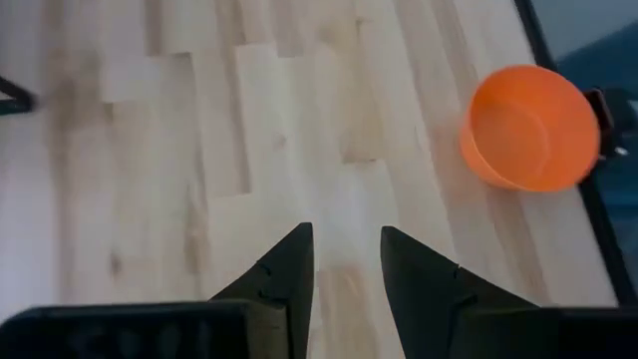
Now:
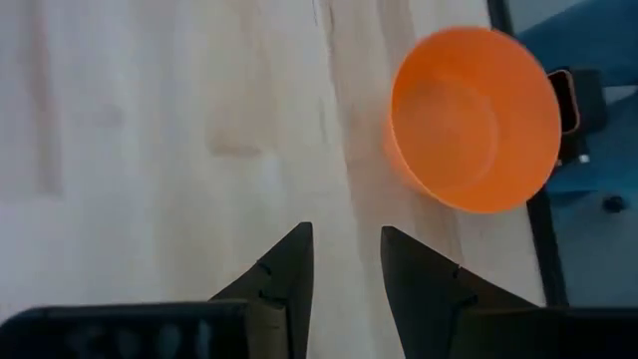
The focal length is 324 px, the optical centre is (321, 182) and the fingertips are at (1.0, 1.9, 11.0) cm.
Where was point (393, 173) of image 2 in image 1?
[470, 171]
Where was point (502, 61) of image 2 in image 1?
[547, 87]
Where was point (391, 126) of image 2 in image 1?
[470, 135]
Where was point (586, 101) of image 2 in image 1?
[616, 109]
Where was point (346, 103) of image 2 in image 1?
[431, 124]
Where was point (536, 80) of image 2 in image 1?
[574, 98]
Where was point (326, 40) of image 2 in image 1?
[413, 83]
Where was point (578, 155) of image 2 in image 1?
[617, 150]
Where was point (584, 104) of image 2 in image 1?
[615, 112]
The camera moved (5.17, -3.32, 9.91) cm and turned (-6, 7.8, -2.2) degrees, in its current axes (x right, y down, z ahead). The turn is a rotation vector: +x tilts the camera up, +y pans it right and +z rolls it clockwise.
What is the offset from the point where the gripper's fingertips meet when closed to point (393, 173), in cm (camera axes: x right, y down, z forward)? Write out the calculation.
Match in image 1: (470, 171)
Lens distortion: small
Without the rotation = (470, 171) rotated by (6, -7.8, 2.2) degrees = (421, 143)
Shift in y = 143 - 173 = -30 px
Pixels from centre = 143 - 182 = -39 px
Depth = (focal length × move down - pixels from centre × move ahead) / shift = (324 × (-3.32) - (-39) × 9.91) / (-30) = (-1075.68 - (-386.49)) / (-30) = -689.19 / (-30) = 23.0 cm
Right of the camera = (x - centre x) × depth / focal length = (393 - 321) × 23.0 / 324 = 5.1 cm
Down from the camera = (y - centre y) × depth / focal length = (173 - 182) × 23.0 / 324 = -0.6 cm
From the fingertips = (right, down, depth) - fingertips = (5.1, -0.6, 23.0) - (1.0, 1.9, 11.0) = (4.1, -2.5, 12.0) cm
Is that point where the fingertips would close? no
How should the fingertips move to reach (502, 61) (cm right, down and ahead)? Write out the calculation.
Match in image 1: (547, 87)
Lens distortion: small
Without the rotation = (547, 87) rotated by (6, -7.8, 2.2) degrees = (497, 66)
Shift in x = 497 - 502 = -5 px, too small to triangulate
Depth by eye ≈ 21.9 cm
Right of the camera ≈ 12.4 cm
Down from the camera ≈ -8.3 cm
From the fingertips = (right, down, depth) - fingertips = (12.4, -8.3, 21.9) - (1.0, 1.9, 11.0) = (11.4, -10.2, 10.9) cm
Is that point where the fingertips would close? no
